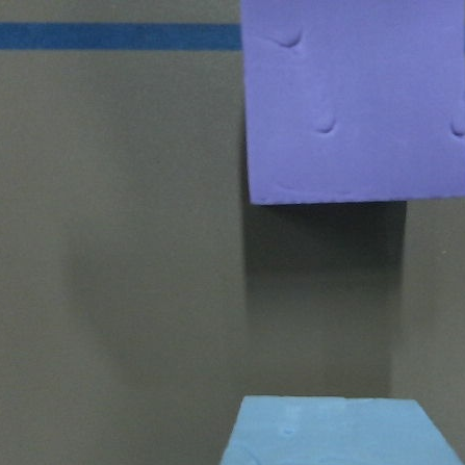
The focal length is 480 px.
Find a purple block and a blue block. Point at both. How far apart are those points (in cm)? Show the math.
Purple block: at (357, 99), depth: about 13.0 cm
Blue block: at (342, 447), depth: about 12.2 cm
Difference across the image: about 9.1 cm
Depth difference = 13.0 - 12.2 = 0.8 cm
Distance = sqrt(difference across the image^2 + depth difference^2) = sqrt(9.1^2 + 0.8^2) = 9.1 cm
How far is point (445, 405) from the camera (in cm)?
20.0
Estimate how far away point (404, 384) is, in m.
0.20
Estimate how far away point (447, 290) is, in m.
0.20
